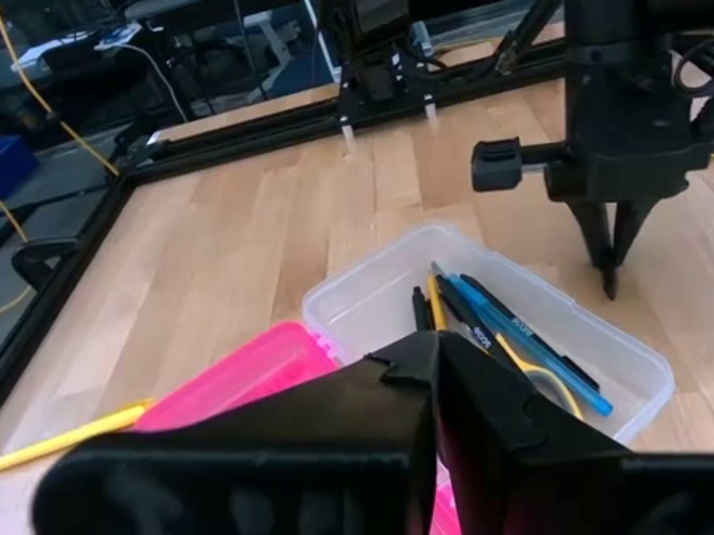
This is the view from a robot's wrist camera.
Operator: How far off is the point at (145, 170) from whoever took this picture?
Robot: 68.6 centimeters.
Operator: The point at (69, 182) nearer to the lens than the point at (177, 109)? Yes or no?
Robot: No.
Operator: Report the depth value at the point at (213, 211).
Robot: 57.9 centimeters.
